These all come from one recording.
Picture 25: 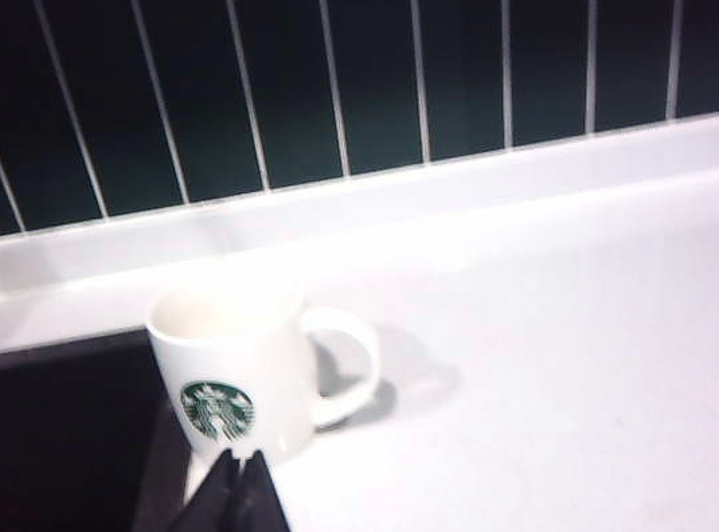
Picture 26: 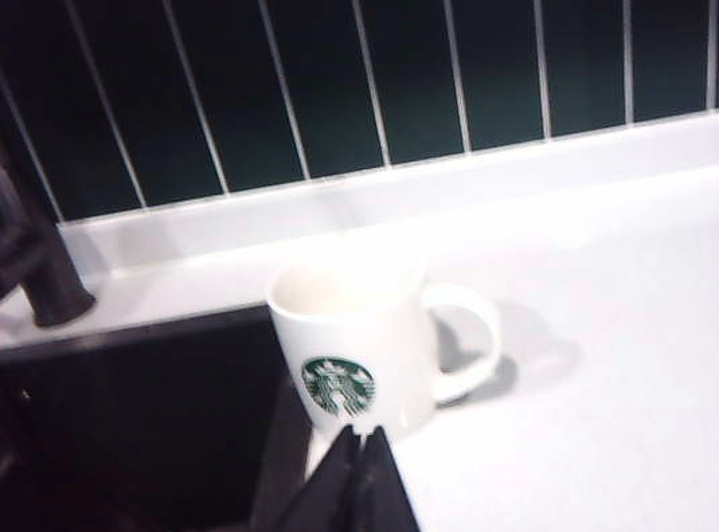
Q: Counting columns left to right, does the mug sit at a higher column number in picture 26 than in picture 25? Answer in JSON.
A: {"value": "yes"}
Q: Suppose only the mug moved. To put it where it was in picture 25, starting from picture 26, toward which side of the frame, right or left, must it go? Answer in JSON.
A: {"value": "left"}
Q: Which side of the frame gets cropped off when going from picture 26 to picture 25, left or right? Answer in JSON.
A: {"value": "left"}
